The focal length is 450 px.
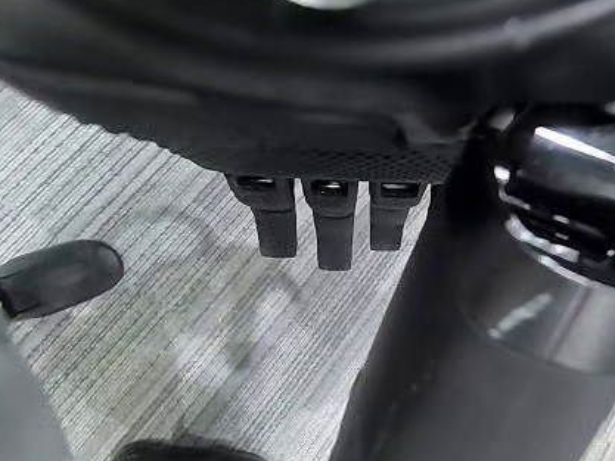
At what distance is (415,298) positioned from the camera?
0.07m

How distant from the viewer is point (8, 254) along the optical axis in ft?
1.94

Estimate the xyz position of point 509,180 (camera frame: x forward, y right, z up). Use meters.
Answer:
(0.054, 0.026, 0.006)

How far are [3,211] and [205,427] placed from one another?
36.4 centimetres

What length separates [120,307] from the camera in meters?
0.62

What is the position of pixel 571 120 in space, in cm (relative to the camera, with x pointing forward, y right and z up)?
(5.0, 3.2, 1.3)

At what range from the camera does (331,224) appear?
185 mm

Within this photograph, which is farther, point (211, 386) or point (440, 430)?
point (211, 386)

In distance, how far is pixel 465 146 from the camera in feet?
0.20

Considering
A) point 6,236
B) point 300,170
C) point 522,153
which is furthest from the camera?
point 6,236

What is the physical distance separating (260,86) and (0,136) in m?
0.64

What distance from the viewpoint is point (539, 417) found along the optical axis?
5.5 centimetres

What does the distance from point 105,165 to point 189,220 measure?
11.4cm

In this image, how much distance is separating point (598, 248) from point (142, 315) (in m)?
0.64

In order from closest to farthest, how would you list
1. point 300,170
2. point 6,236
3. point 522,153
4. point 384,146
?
point 522,153, point 384,146, point 300,170, point 6,236

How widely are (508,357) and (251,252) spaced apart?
61.5 cm

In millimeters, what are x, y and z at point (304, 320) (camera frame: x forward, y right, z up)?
(679, -3, -136)

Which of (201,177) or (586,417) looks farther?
(201,177)

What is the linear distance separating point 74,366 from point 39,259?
14.4 centimetres

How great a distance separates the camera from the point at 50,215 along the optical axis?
1.979 ft

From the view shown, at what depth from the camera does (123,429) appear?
622 mm

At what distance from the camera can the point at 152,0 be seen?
0.05m

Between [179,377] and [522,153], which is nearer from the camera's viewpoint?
[522,153]
